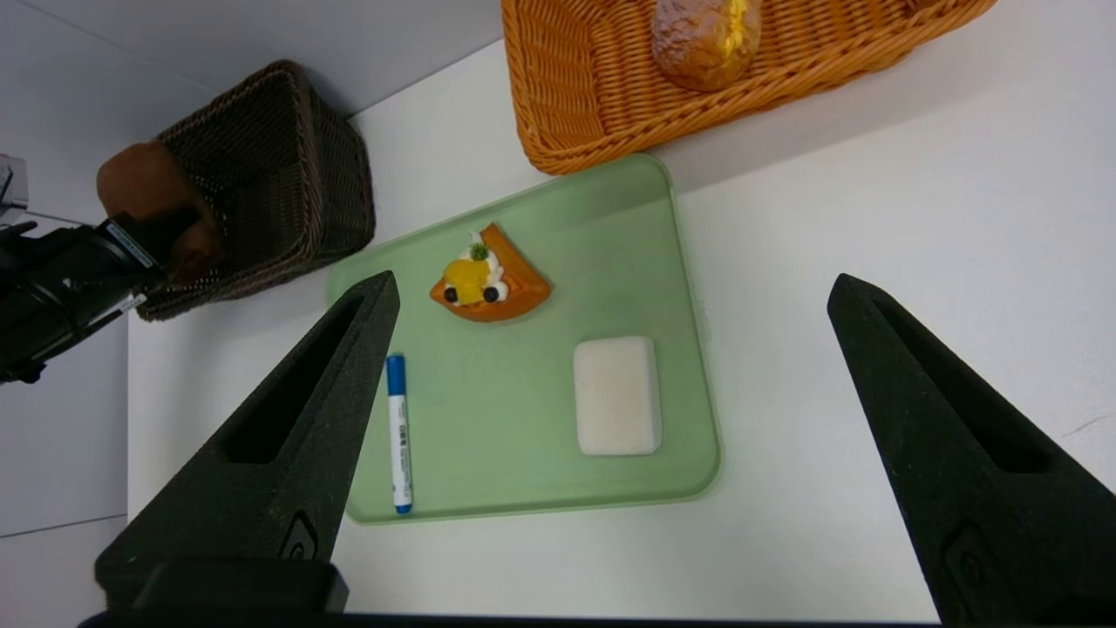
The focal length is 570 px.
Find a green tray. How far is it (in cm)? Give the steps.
Position in the image: (498, 460)
Opposite edges: (506, 198), (536, 511)
Apparent span = sqrt((536 - 506)^2 + (511 - 198)^2) = 314 px
Real span: about 27.2 cm
Distance = focal length * real span / apparent span = 570 * 27.2 / 314 = 49.4 cm
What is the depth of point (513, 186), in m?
0.514
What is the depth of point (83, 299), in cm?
41.9
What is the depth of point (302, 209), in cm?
63.2
